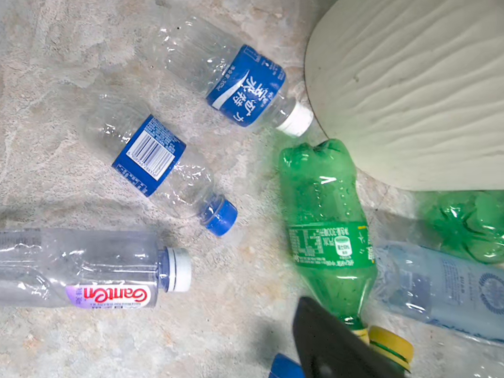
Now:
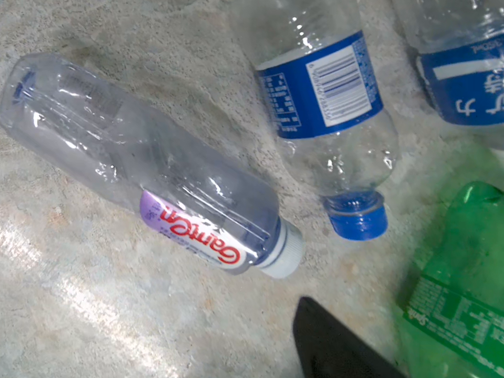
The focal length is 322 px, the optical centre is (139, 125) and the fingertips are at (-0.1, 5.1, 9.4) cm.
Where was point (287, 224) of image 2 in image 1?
[174, 250]
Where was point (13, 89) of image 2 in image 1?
out of view
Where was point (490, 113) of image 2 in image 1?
[249, 115]
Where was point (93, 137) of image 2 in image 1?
[33, 269]
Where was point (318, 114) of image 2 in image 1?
[149, 176]
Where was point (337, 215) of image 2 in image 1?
[207, 223]
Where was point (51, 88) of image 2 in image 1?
out of view
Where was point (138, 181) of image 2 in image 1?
[59, 282]
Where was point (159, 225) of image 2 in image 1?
[88, 303]
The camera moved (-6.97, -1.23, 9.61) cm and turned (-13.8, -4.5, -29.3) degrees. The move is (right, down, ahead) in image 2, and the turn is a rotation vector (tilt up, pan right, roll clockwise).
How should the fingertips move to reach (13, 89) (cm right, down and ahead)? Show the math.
Match in image 1: out of view, so can't triangulate
Depth: about 16.0 cm
Right of the camera = (x - centre x) * depth / focal length = (13 - 139) * 16.0 / 322 = -6.3 cm
Down from the camera = (y - centre y) * depth / focal length = (89 - 125) * 16.0 / 322 = -1.8 cm
Offset = (right, down, depth) - fingertips = (-6.3, -1.8, 16.0) - (-0.1, 5.1, 9.4) = (-6.2, -6.9, 6.6) cm
Would the fingertips close on that exact spot? no
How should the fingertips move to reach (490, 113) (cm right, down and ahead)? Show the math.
Match in image 1: (249, 115)
Lens distortion: small
Without the rotation = (249, 115) rotated by (13.8, 4.5, 29.3) degrees = (289, 103)
Disparity in x = 289 - 490 = -201 px
Pixels from centre = 289 - 139 = 150 px
Depth = (focal length * move right - pixels from centre * move ahead) / disparity = (322 * (-6.97) - 150 * 9.61) / (-201) = (-2244.34 - 1441.5) / (-201) = -3685.84 / (-201) = 18.3 cm
Right of the camera: about 20.1 cm
Down from the camera: about -0.7 cm
Offset = (right, down, depth) - fingertips = (20.1, -0.7, 18.3) - (-0.1, 5.1, 9.4) = (20.2, -5.8, 8.9) cm
Would the fingertips close on that exact spot? no
